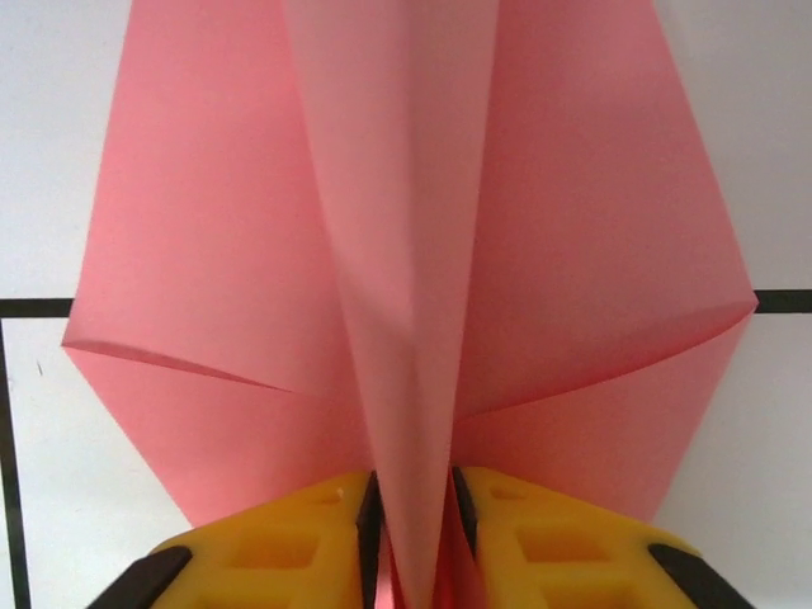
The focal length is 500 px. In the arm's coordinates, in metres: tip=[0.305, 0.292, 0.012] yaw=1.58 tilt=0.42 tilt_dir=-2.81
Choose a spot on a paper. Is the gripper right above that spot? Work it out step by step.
Paper: at (407, 237)
Going straight down, the gripper lands at: (416, 494)
Gap right in the image: about -0.001 m
Gap up in the image: about 0.048 m
Image right, in the arm's axes = (cos(yaw), sin(yaw)) = (cos(1.58), sin(1.58)) = (-0.009, 1.000)
Image up, in the arm's axes = (-sin(yaw), cos(yaw)) = (-1.000, -0.009)
Move = gap right * image right + gap up * image up = -0.001 * (-0.009, 1.000) + 0.048 * (-1.000, -0.009) = (-0.048, -0.001) m
Goal = tip + move = (0.305, 0.292) + (-0.048, -0.001) = (0.257, 0.291) m
Distance to move = sqrt((-0.048)^2 + (-0.001)^2) = 0.048 m
Lined up (within 0.02 m)? 0.048 >= 0.02, so no
